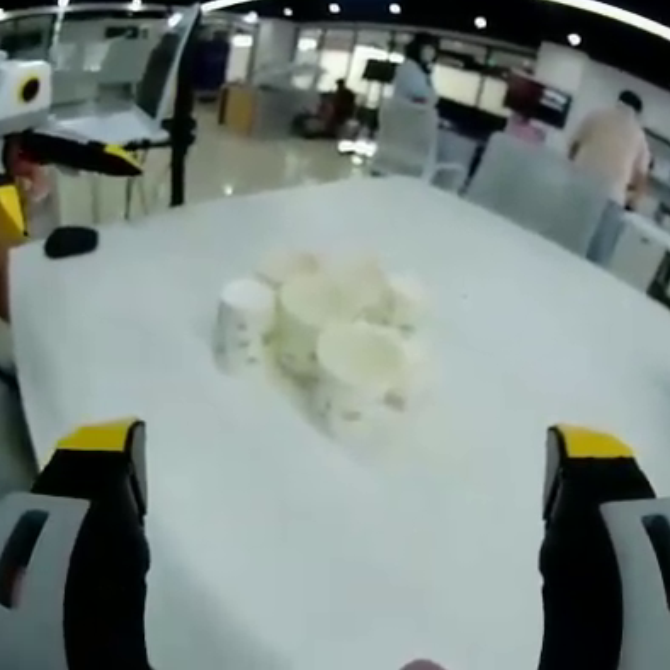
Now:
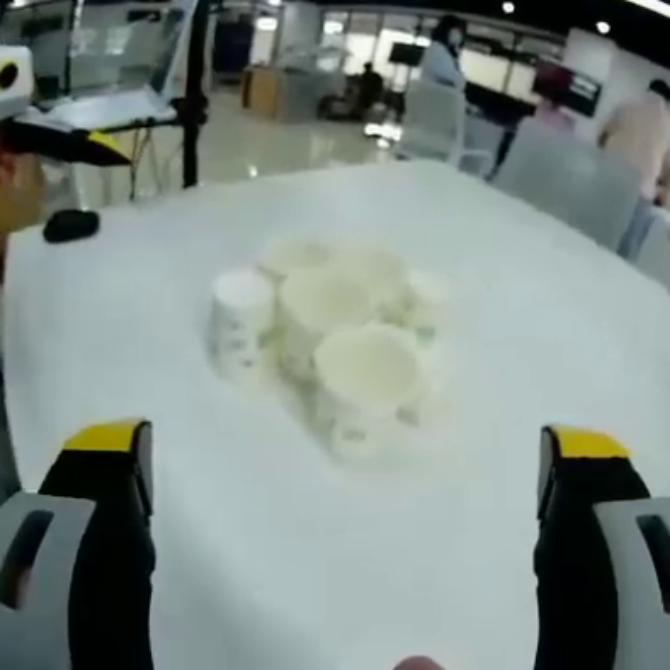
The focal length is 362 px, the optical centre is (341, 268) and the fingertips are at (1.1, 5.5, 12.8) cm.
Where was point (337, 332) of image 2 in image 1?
[332, 327]
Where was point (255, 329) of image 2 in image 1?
[259, 329]
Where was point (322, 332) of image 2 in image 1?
[319, 328]
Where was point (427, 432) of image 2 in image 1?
[416, 420]
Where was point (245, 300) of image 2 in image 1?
[251, 303]
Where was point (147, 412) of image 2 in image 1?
[141, 412]
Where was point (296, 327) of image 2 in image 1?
[295, 326]
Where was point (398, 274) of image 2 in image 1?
[383, 279]
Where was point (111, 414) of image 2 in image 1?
[106, 414]
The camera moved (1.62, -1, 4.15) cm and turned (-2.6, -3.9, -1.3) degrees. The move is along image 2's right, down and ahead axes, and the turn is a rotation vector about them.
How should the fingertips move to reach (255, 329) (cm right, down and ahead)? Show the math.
Match in image 1: (259, 329)
Lens distortion: small
Corrected for the turn = (259, 329) rotated by (2.6, 3.9, 1.3) degrees = (284, 310)
Shift in x = 284 − 255 = 29 px
Pixels from centre = 284 − 341 = -57 px
Depth = (focal length × move right − pixels from centre × move ahead) / shift = (362 × 1.62 − (-57) × 4.15) / 29 = (586.44 − (-236.55)) / 29 = 822.99 / 29 = 28.4 cm
Right of the camera ≈ -6.9 cm
Down from the camera ≈ 4.9 cm
From the fingertips = (right, down, depth) − fingertips = (-6.9, 4.9, 28.4) − (1.1, 5.5, 12.8) = (-8.0, -0.6, 15.6) cm
Between the fingers? no
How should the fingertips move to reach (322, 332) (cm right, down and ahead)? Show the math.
Match in image 1: (319, 328)
Lens distortion: small
Corrected for the turn = (319, 328) rotated by (2.6, 3.9, 1.3) degrees = (343, 311)
Shift in x = 343 − 322 = 21 px
Pixels from centre = 343 − 341 = 2 px
Depth = (focal length × move right − pixels from centre × move ahead) / shift = (362 × 1.62 − 2 × 4.15) / 21 = (586.44 − 8.3) / 21 = 578.14 / 21 = 27.5 cm
Right of the camera = (x − centre x) × depth / focal length = (322 − 341) × 27.5 / 362 = -1.4 cm
Down from the camera = (y − centre y) × depth / focal length = (332 − 268) × 27.5 / 362 = 4.9 cm
From the fingertips = (right, down, depth) − fingertips = (-1.4, 4.9, 27.5) − (1.1, 5.5, 12.8) = (-2.5, -0.6, 14.7) cm
Between the fingers? no
